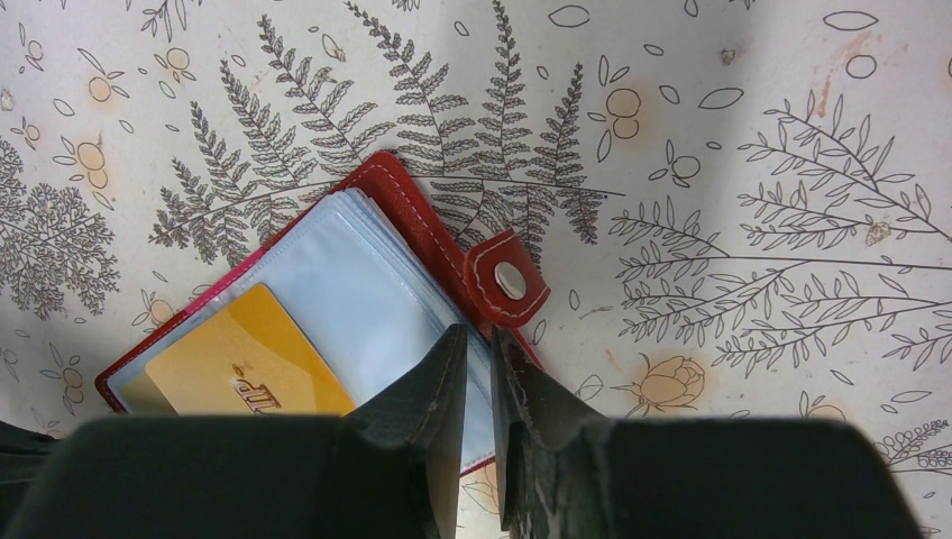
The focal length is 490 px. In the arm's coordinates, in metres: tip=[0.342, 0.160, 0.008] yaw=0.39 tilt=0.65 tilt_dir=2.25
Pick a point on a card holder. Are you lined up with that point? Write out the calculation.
Card holder: pixel (292, 263)
Spot straight below the gripper: (480, 330)
Error right in the image ≈ -0.061 m
Error up in the image ≈ 0.020 m
Image right, in the arm's axes = (cos(yaw), sin(yaw)) = (cos(0.39), sin(0.39)) = (0.925, 0.380)
Image up, in the arm's axes = (-sin(yaw), cos(yaw)) = (-0.380, 0.925)
Move = error right × image right + error up × image up = -0.061 × (0.925, 0.380) + 0.020 × (-0.380, 0.925) = (-0.064, -0.005) m
Goal = tip + move = (0.342, 0.160) + (-0.064, -0.005) = (0.278, 0.155) m
Distance to move = √((-0.064)² + (-0.005)²) = 0.064 m
Lined up (within 0.02 m)? 0.064 ≥ 0.02, so no
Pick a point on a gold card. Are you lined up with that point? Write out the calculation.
Gold card: pixel (243, 367)
Spot straight below the gripper: (480, 330)
Error right in the image ≈ -0.084 m
Error up in the image ≈ -0.018 m
Image right, in the arm's axes = (cos(yaw), sin(yaw)) = (cos(0.39), sin(0.39)) = (0.925, 0.380)
Image up, in the arm's axes = (-sin(yaw), cos(yaw)) = (-0.380, 0.925)
Move = error right × image right + error up × image up = -0.084 × (0.925, 0.380) + (-0.018) × (-0.380, 0.925) = (-0.071, -0.049) m
Goal = tip + move = (0.342, 0.160) + (-0.071, -0.049) = (0.271, 0.111) m
Distance to move = √((-0.071)² + (-0.049)²) = 0.086 m
Lined up (within 0.02 m)? 0.086 ≥ 0.02, so no
